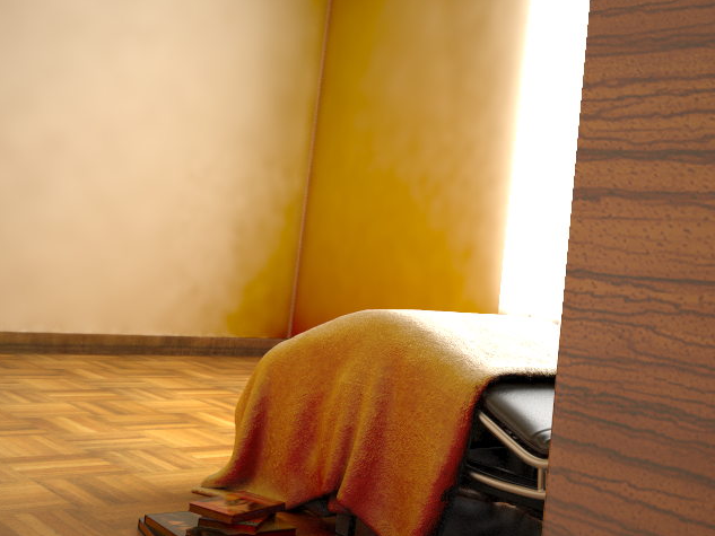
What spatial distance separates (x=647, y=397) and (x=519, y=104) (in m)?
4.53

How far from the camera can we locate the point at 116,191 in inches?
203

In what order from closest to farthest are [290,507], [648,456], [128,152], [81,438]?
[648,456] → [290,507] → [81,438] → [128,152]

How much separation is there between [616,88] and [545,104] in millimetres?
4284

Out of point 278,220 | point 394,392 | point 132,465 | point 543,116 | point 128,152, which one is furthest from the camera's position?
point 278,220

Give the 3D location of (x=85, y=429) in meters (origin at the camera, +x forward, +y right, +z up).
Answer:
(3.29, -0.84, -0.49)

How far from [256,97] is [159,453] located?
9.73 feet

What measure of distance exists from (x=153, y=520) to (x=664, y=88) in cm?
212

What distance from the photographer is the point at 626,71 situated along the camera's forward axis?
234mm

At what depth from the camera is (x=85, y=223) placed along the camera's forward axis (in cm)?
507

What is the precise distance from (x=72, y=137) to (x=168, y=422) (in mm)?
2006

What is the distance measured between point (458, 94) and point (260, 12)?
1348 millimetres

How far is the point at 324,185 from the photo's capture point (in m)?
5.75

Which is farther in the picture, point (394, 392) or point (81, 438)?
point (81, 438)

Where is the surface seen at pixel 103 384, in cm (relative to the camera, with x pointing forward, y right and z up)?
(423, -102, -46)

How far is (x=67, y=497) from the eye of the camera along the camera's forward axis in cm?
249

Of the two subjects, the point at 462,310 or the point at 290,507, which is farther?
the point at 462,310

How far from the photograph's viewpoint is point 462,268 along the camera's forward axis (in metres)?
4.84

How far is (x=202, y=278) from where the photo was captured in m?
5.51

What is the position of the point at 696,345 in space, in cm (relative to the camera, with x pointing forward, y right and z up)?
(22, 7, -2)

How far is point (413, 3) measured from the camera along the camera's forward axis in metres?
5.27

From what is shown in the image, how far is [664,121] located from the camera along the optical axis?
0.22m

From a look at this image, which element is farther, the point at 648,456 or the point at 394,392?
the point at 394,392
